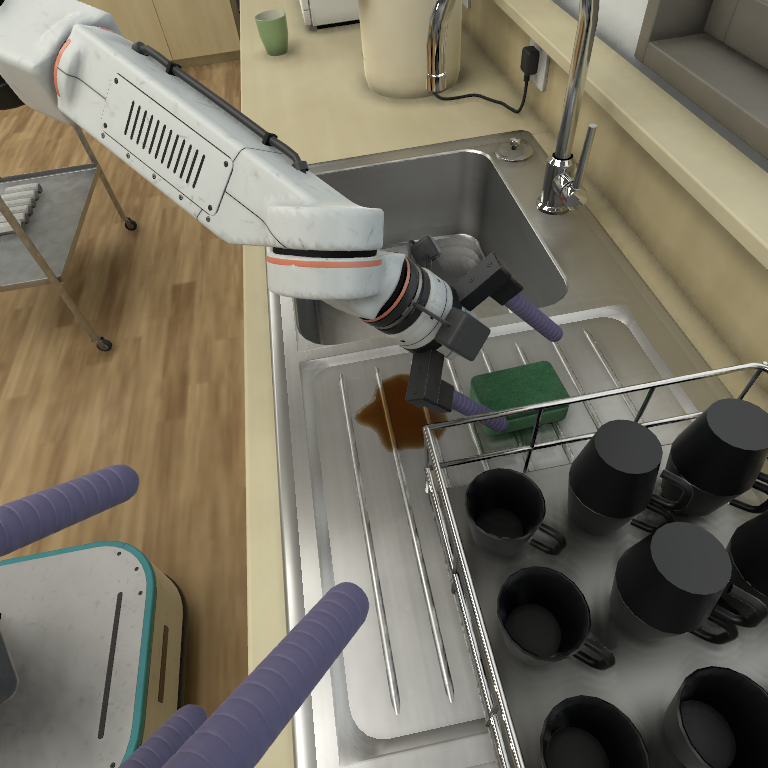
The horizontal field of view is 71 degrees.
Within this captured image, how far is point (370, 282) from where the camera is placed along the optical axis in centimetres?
38.8

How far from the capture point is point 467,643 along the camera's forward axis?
44.1 centimetres

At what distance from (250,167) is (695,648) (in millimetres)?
500

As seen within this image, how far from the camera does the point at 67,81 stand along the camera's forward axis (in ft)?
1.39

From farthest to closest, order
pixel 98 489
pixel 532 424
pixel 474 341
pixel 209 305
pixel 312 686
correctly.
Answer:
pixel 209 305
pixel 532 424
pixel 474 341
pixel 98 489
pixel 312 686

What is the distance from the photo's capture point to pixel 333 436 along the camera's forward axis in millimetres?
609

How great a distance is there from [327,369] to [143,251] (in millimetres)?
1918

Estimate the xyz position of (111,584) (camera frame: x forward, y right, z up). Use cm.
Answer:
(108.3, -55.0, -40.5)

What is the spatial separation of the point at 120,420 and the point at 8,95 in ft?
4.42

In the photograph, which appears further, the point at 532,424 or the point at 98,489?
the point at 532,424

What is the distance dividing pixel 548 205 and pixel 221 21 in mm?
3456

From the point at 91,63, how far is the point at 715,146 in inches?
26.06

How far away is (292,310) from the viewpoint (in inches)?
29.10

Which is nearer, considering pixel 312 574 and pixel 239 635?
pixel 312 574

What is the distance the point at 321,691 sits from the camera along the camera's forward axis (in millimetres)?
441

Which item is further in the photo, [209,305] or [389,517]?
[209,305]

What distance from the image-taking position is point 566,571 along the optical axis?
47.0 cm

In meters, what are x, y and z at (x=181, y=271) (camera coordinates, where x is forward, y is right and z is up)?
(2.148, -0.811, 0.451)

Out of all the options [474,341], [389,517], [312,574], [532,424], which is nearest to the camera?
[474,341]

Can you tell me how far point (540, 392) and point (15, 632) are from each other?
3.603ft

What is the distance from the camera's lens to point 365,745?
0.42m

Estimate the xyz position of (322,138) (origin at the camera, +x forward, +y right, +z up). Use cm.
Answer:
(105.6, -12.1, 48.3)

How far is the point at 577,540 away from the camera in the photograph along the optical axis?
487 mm
